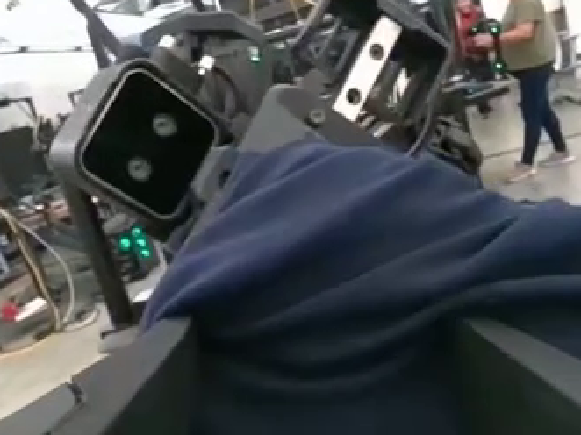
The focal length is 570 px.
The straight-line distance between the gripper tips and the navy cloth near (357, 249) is 0.7 inches.
